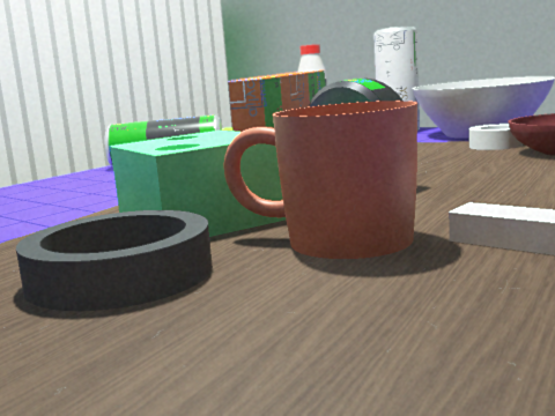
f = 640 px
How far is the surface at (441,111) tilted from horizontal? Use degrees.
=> 57 degrees
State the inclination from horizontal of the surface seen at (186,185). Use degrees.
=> 90 degrees
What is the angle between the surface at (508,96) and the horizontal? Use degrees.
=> 66 degrees
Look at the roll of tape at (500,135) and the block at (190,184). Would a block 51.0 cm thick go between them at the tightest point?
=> no
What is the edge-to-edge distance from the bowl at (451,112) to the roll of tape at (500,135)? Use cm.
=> 2.2 cm
